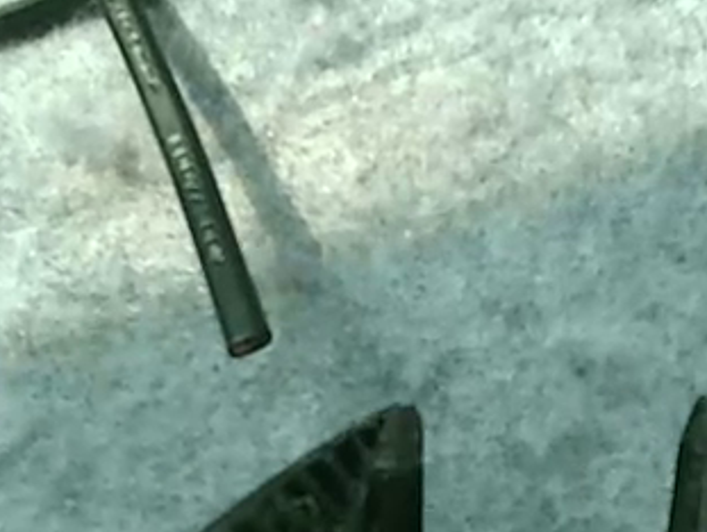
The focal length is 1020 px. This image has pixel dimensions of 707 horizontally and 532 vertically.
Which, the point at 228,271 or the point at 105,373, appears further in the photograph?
the point at 105,373

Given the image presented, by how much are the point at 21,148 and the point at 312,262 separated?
0.048 metres

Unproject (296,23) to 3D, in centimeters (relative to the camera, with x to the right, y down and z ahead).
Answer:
(-0.8, -3.6, 15.3)

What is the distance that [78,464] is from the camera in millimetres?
155

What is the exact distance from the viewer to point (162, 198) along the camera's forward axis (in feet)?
0.514

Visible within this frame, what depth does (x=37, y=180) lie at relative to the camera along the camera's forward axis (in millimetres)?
161

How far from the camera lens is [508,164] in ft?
0.469

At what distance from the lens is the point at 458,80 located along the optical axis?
0.146 m

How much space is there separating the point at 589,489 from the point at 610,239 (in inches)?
1.35

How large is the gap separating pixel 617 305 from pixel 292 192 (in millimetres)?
50

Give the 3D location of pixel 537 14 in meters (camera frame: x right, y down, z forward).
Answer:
(0.026, -0.036, 0.144)

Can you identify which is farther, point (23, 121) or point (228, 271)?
point (23, 121)

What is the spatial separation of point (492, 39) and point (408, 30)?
12mm

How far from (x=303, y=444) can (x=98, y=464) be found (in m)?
0.030

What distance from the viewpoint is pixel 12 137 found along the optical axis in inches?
6.42

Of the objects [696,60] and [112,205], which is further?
[112,205]

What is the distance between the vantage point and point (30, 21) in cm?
16.4

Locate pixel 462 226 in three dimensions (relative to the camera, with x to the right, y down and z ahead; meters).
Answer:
(0.015, -0.006, 0.144)

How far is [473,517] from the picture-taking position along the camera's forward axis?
140mm

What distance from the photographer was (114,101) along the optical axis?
159 mm

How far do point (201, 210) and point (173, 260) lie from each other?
1.01 inches
